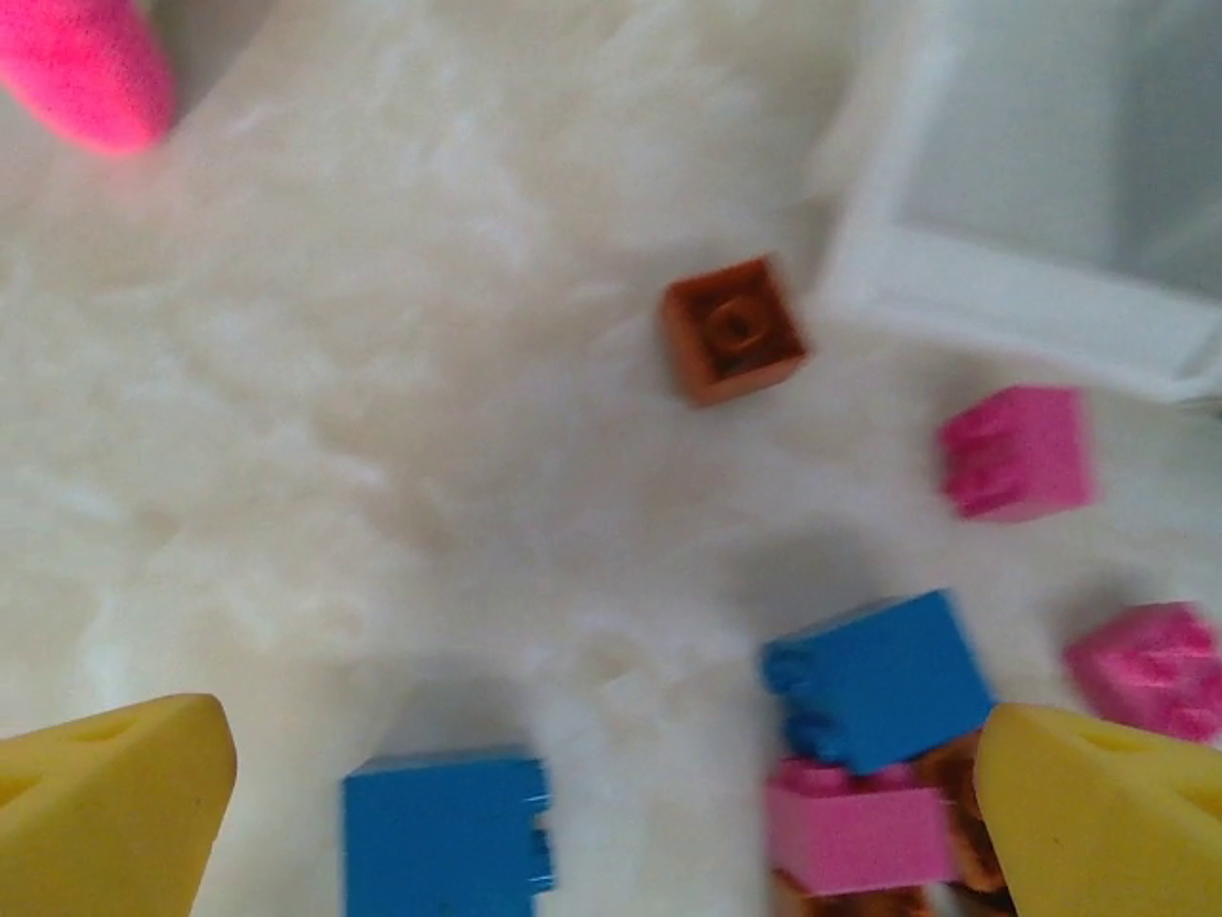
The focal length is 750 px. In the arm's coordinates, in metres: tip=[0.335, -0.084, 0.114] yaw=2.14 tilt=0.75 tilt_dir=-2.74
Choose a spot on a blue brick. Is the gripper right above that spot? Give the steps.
Blue brick: at (443, 833)
Going straight down, the gripper lands at: (539, 709)
Offset right in the image: about -0.022 m
Offset up in the image: about -0.023 m
Image right, in the arm's axes = (cos(yaw), sin(yaw)) = (cos(2.14), sin(2.14)) = (-0.539, 0.842)
Image up, in the arm's axes = (-sin(yaw), cos(yaw)) = (-0.842, -0.539)
Move = offset right * image right + offset up * image up = -0.022 * (-0.539, 0.842) + (-0.023) * (-0.842, -0.539) = (0.031, -0.006) m
Target = tip + move = (0.335, -0.084) + (0.031, -0.006) = (0.366, -0.090) m
Length of the move = sqrt(0.031^2 + (-0.006)^2) = 0.032 m
Lined up (within 0.02 m)? 0.032 >= 0.02, so no
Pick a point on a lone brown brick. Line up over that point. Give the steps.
Lone brown brick: at (736, 331)
Going straight down, the gripper lands at: (539, 709)
Offset right in the image: about 0.048 m
Offset up in the image: about 0.100 m
Image right, in the arm's axes = (cos(yaw), sin(yaw)) = (cos(2.14), sin(2.14)) = (-0.539, 0.842)
Image up, in the arm's axes = (-sin(yaw), cos(yaw)) = (-0.842, -0.539)
Move = offset right * image right + offset up * image up = 0.048 * (-0.539, 0.842) + 0.100 * (-0.842, -0.539) = (-0.110, -0.013) m
Target = tip + move = (0.335, -0.084) + (-0.110, -0.013) = (0.225, -0.097) m
Length of the move = sqrt((-0.110)^2 + (-0.013)^2) = 0.111 m
Lined up already (within 0.02 m)? 0.111 >= 0.02, so no
